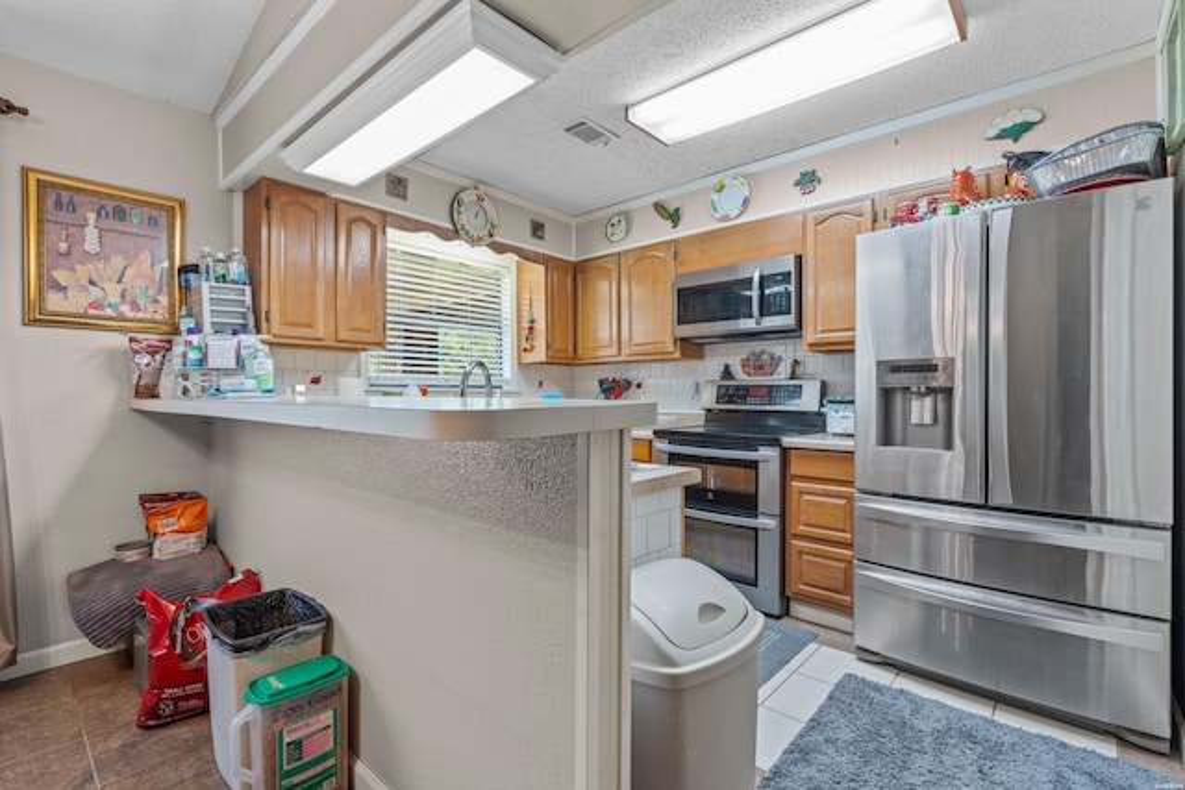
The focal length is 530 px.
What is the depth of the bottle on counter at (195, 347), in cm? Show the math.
Opposite edges: (192, 325), (195, 369)
True span ≈ 18.1 cm
Span in pixels = sqrt((195 - 192)^2 + (369 - 325)^2) = 44 px
Depth = focal length * true span / span in pixels = 530 * 18.1 / 44 = 218.0 cm
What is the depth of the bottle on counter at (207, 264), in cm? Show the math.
Opposite edges: (206, 247), (206, 281)
True span ≈ 16.2 cm
Span in pixels = 281 - 247 = 34 px
Depth = focal length * true span / span in pixels = 530 * 16.2 / 34 = 252.5 cm
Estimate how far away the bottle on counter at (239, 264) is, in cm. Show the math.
Opposite edges: (237, 248), (238, 284)
True span ≈ 17.6 cm
Span in pixels = sqrt((238 - 237)^2 + (284 - 248)^2) = 36 px
Depth = focal length * true span / span in pixels = 530 * 17.6 / 36 = 259.1 cm
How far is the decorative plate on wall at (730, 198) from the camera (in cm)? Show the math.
Opposite edges: (730, 176), (730, 221)
True span ≈ 28.7 cm
Span in pixels = 221 - 176 = 45 px
Depth = focal length * true span / span in pixels = 530 * 28.7 / 45 = 338.0 cm
